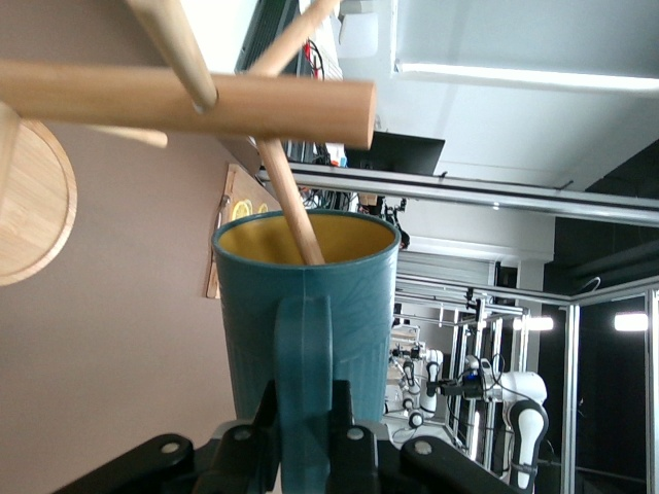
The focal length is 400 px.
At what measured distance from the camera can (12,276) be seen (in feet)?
1.04

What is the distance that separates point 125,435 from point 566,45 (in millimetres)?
3376

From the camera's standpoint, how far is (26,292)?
0.34 m

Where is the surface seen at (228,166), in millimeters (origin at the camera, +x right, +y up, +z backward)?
(-184, 150, -701)

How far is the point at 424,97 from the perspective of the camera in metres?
3.35

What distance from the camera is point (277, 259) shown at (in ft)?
0.65

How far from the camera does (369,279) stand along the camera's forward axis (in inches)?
5.73

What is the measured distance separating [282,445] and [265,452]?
1.3cm

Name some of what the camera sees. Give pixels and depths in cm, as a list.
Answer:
- pole (185,101): 15.0 cm

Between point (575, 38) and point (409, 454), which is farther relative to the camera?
point (575, 38)

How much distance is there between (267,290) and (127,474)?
0.07 metres

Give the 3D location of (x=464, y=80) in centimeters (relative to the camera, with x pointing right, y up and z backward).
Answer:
(102.4, 132.3, -307.4)

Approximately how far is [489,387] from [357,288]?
1.19m

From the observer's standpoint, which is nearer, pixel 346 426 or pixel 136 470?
pixel 136 470

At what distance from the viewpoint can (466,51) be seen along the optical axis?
9.498ft

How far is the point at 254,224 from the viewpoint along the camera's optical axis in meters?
0.19

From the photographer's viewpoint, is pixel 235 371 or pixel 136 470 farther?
pixel 235 371

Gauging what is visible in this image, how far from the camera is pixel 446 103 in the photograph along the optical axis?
3398 millimetres
